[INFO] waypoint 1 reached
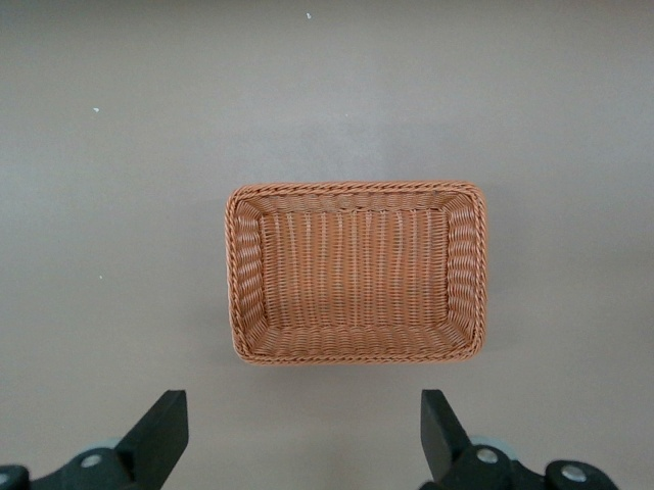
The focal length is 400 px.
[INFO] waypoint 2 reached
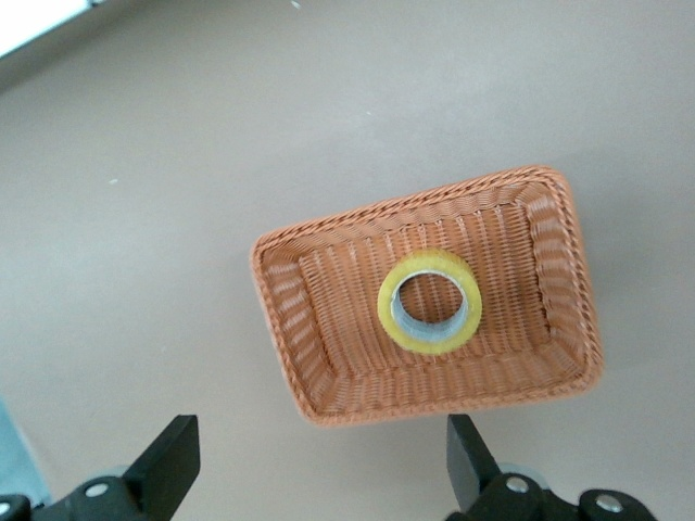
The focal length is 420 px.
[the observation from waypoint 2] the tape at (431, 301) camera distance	509 mm
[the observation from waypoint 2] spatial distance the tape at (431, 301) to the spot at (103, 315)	478 mm
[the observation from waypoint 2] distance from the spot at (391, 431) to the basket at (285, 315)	216 mm
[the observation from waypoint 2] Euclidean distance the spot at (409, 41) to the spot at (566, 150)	205 mm
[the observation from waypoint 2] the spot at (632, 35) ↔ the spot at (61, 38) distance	671 mm
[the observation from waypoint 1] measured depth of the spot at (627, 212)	577 mm
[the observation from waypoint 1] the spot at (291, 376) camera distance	604 mm
